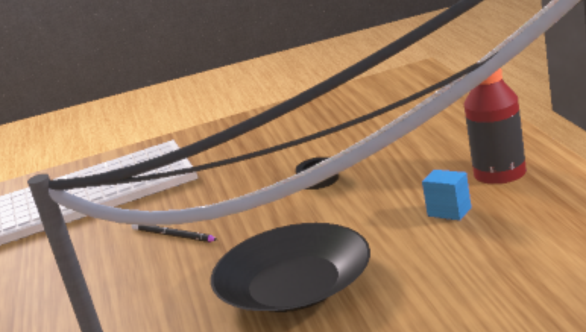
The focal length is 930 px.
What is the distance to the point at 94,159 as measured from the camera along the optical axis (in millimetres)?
1350

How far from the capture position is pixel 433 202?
3.239 feet

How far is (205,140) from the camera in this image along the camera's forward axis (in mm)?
617

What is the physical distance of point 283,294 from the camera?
91.0cm

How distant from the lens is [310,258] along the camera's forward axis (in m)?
0.963

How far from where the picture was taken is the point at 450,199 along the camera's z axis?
0.973 metres

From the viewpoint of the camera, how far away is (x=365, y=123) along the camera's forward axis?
126.4cm

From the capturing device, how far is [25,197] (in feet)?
4.039

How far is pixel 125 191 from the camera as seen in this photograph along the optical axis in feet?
3.899
